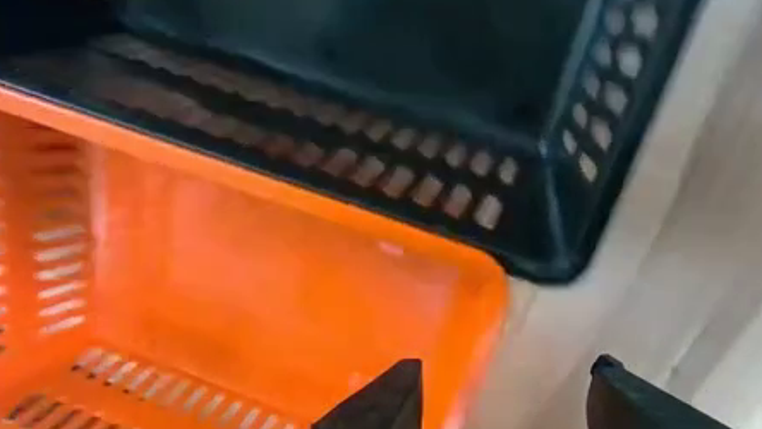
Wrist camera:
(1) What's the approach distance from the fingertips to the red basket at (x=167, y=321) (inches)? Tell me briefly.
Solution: 3.2 inches or so.
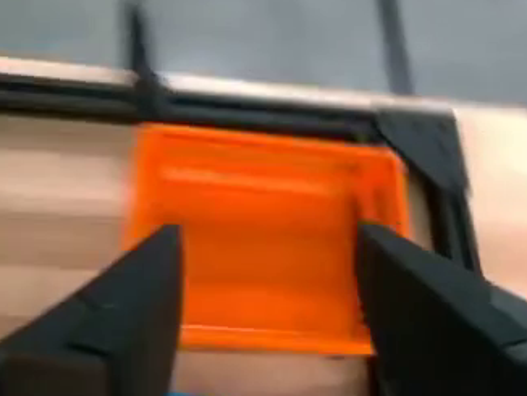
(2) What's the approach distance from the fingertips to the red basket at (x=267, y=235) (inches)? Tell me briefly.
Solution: 7.6 inches or so.
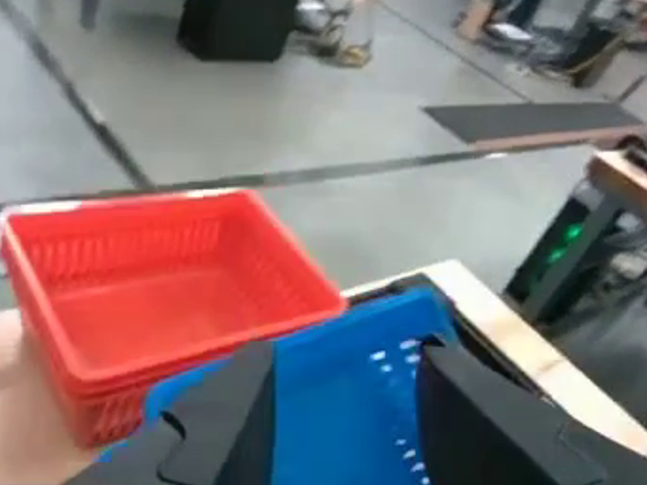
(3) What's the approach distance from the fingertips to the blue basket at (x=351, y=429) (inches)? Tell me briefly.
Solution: 5.8 inches or so.
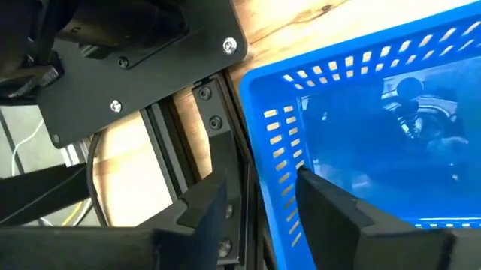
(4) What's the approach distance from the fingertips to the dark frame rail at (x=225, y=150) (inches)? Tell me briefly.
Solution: 1.7 inches or so.
